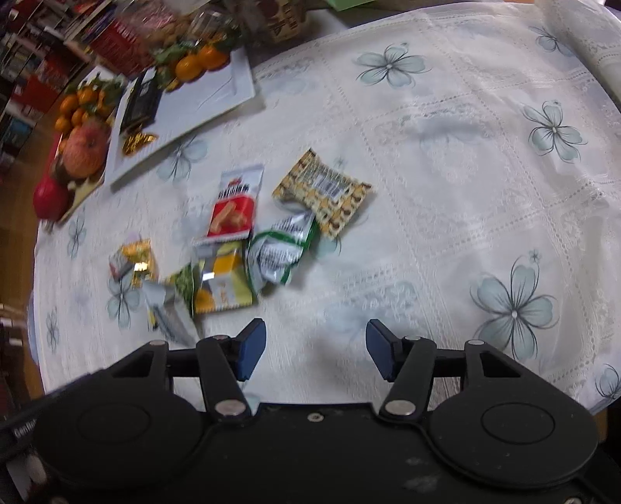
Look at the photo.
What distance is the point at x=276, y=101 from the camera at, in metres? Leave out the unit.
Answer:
0.277
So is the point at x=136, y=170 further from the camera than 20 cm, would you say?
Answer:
Yes.
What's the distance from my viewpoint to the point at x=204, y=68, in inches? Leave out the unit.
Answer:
12.4
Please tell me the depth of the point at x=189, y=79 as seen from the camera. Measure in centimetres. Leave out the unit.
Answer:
32.3
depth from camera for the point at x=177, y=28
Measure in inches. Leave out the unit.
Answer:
13.9
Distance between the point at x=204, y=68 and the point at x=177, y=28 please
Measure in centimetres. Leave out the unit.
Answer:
18.0
